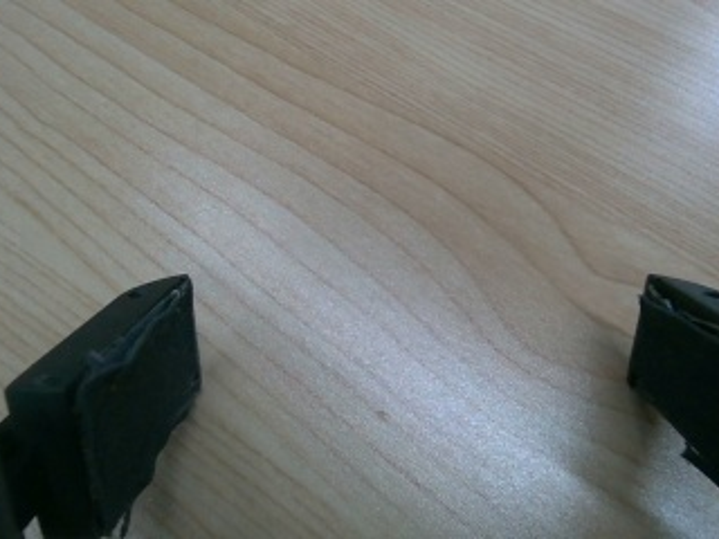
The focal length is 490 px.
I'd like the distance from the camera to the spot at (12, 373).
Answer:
102 mm
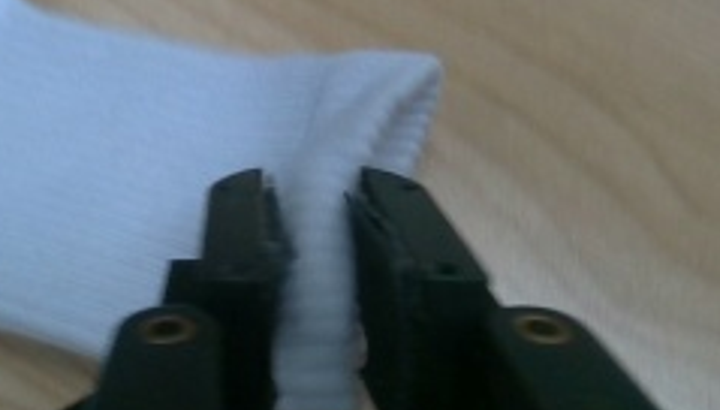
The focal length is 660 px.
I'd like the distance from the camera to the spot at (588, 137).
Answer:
147 mm
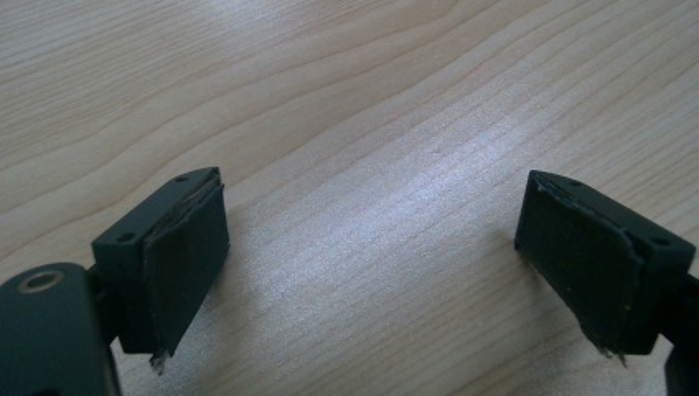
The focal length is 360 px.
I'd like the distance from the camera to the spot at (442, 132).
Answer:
121 mm
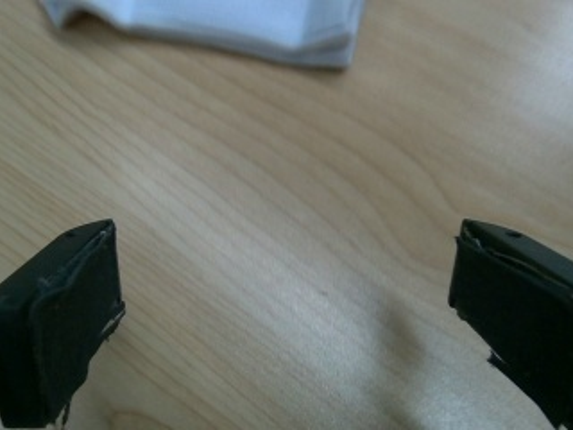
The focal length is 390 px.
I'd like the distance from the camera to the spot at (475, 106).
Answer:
166 mm
